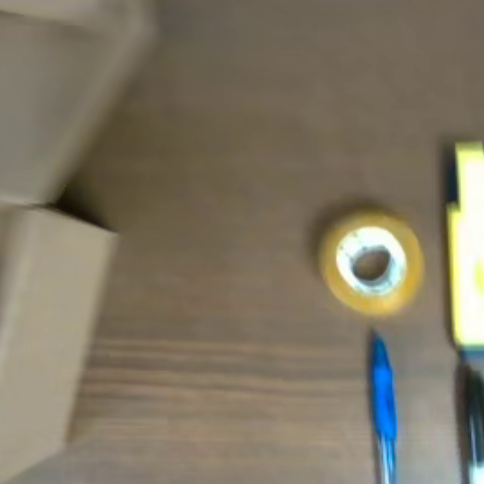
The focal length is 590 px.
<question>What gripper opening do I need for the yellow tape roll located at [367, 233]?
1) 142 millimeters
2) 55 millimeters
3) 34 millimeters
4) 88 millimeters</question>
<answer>2)</answer>
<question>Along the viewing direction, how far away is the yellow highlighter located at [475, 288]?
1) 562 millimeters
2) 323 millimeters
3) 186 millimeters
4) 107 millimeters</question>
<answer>2)</answer>
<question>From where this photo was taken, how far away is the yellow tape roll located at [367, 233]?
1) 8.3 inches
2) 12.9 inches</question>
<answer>2)</answer>
